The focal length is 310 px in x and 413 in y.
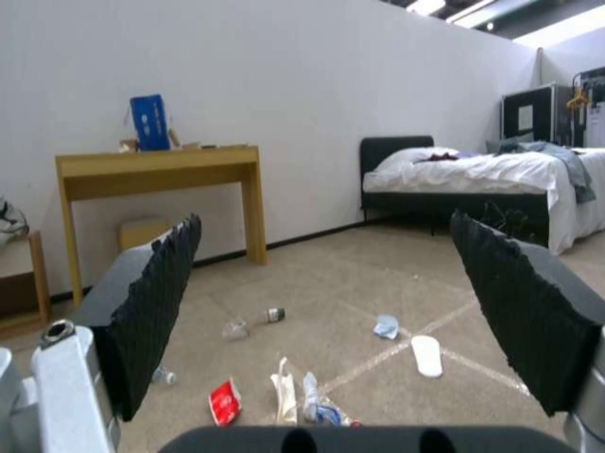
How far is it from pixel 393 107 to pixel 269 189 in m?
1.965

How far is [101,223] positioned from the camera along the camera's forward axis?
2364 millimetres

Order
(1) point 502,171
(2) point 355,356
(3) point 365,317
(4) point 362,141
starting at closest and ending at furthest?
1. (2) point 355,356
2. (3) point 365,317
3. (1) point 502,171
4. (4) point 362,141

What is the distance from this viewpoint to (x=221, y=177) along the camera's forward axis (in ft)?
8.935

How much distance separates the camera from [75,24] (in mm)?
2203

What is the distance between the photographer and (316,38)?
3.301m

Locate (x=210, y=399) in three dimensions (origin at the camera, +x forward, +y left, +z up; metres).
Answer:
(1.045, 0.320, -0.446)

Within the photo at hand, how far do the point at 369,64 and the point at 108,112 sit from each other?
9.211ft

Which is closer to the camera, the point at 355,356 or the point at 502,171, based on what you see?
the point at 355,356

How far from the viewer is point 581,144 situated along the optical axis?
4.774 metres

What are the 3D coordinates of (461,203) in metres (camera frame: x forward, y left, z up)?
(2.720, -1.402, 0.153)

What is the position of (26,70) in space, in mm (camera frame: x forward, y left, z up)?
(2082, 1886, 796)

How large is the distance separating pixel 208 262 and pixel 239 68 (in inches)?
54.57

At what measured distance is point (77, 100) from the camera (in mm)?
2235

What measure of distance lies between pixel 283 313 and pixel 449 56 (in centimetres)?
430.8

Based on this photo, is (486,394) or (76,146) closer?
(486,394)

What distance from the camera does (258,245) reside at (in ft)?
8.720

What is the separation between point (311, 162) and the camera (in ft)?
11.008

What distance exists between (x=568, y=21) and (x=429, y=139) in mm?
3573

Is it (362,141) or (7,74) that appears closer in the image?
(7,74)

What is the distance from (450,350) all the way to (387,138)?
3.002 metres

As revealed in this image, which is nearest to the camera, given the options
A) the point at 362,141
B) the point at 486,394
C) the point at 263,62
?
the point at 486,394

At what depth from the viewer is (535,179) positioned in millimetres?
2231
